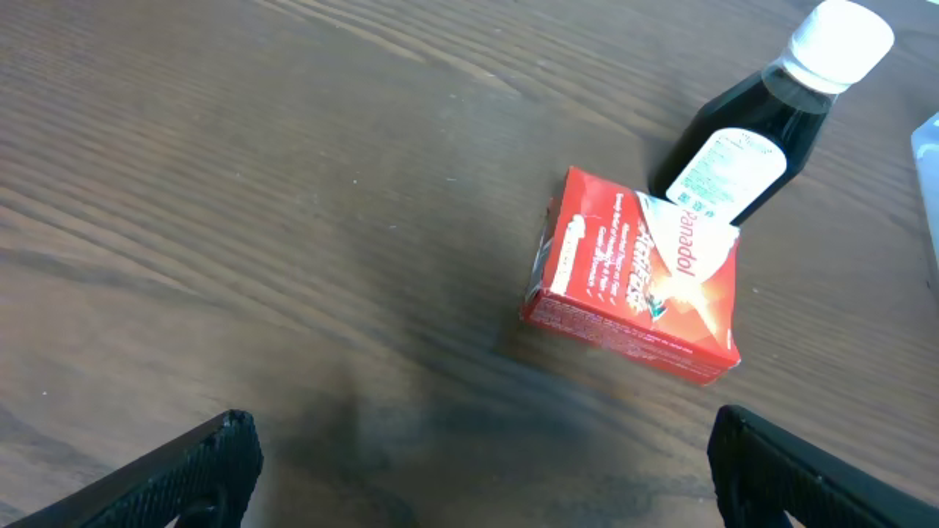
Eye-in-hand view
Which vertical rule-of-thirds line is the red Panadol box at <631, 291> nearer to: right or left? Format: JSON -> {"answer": "right"}
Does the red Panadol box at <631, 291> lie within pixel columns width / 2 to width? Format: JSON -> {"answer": "yes"}
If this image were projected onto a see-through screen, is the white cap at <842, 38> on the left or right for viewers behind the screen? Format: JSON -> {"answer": "left"}
